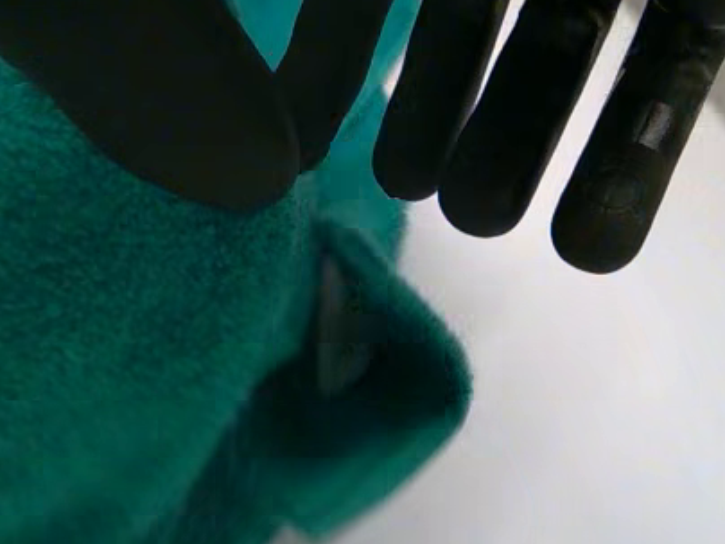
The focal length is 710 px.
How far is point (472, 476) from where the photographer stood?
0.856 ft

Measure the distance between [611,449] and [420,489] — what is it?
0.109m

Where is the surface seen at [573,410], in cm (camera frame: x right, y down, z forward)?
(9.3, 6.1, 31.2)

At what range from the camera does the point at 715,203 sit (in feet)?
1.708

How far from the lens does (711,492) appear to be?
320 mm

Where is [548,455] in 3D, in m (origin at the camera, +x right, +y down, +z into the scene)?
(0.076, 0.075, 0.288)

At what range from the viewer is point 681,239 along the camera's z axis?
18.19 inches

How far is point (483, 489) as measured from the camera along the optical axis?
26.1 centimetres

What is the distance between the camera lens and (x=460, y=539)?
0.802ft

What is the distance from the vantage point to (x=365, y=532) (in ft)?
0.742

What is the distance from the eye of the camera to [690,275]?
1.440 feet

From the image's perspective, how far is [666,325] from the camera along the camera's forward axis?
1.277ft

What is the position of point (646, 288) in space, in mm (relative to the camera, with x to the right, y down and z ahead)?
(163, 9, 402)
